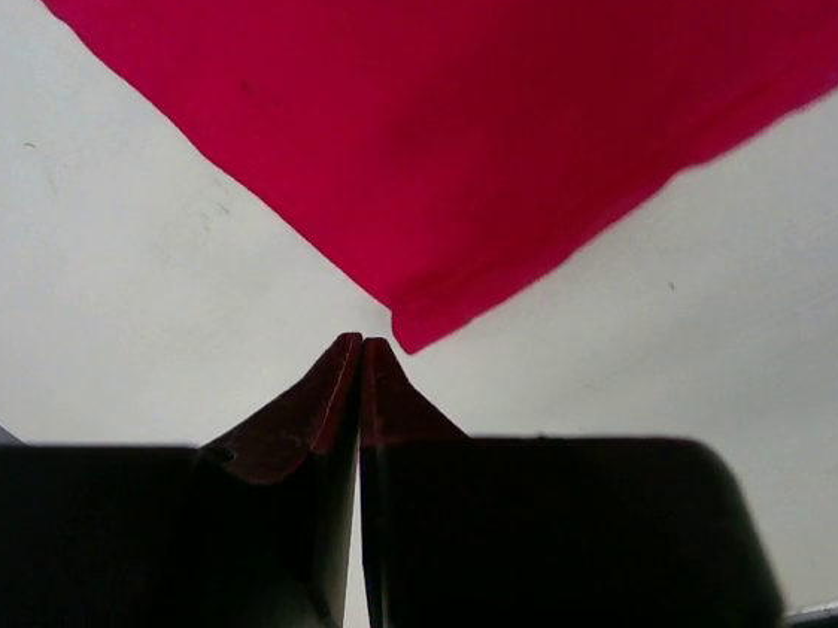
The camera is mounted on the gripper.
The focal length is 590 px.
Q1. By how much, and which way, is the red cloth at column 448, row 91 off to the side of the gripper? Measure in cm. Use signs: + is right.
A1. 2.5

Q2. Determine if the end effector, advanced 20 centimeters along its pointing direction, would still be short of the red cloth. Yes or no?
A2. No

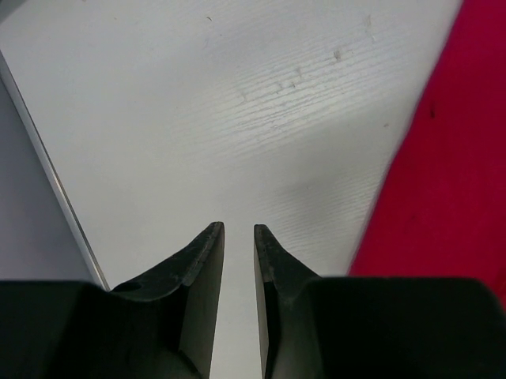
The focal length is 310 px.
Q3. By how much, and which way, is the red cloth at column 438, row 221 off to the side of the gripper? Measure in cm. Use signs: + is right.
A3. 14.8

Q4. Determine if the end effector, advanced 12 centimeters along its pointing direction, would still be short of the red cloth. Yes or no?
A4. No

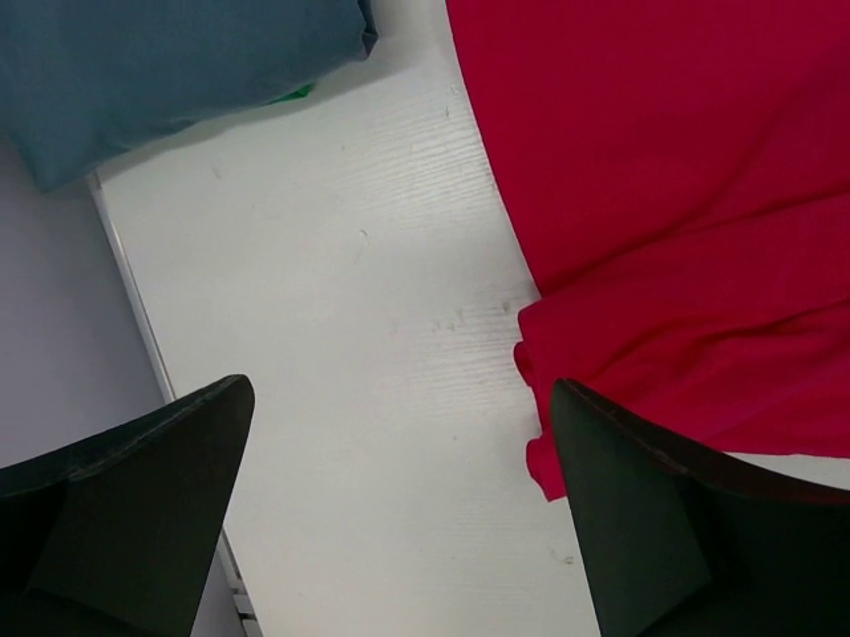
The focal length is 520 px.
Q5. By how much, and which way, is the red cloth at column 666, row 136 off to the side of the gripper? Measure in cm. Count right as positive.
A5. 13.5

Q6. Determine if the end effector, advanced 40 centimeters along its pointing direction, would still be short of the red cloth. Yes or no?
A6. No

